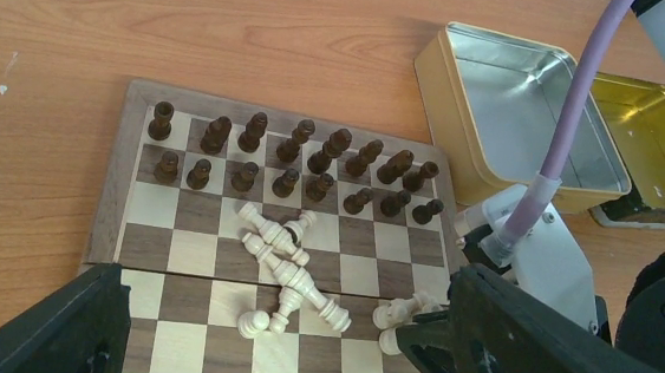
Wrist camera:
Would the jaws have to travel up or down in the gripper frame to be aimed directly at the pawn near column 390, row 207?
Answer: down
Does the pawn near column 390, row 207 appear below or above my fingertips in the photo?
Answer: Above
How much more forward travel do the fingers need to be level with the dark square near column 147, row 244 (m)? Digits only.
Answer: 0.166
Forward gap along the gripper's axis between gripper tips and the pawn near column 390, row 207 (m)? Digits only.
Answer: 0.234
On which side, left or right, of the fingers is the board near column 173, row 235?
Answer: left
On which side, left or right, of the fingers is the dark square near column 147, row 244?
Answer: left
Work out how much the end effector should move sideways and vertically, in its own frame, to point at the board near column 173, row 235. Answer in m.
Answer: 0.077 to the left, then 0.123 down
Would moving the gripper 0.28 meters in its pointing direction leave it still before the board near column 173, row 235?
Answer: Nope
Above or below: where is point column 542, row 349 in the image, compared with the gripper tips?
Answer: Below
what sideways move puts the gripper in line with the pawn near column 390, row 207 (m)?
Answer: 0.081 to the right
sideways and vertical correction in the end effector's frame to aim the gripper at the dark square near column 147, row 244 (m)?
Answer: 0.091 to the left, then 0.123 down
